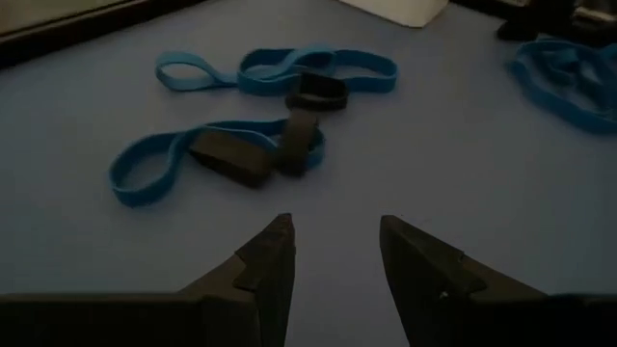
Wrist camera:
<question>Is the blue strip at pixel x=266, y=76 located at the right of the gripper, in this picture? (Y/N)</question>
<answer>N</answer>
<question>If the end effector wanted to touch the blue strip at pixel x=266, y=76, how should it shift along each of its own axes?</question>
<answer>left: 0.050 metres / up: 0.044 metres / forward: 0.191 metres</answer>
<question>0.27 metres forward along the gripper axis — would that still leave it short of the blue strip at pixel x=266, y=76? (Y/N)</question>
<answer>N</answer>
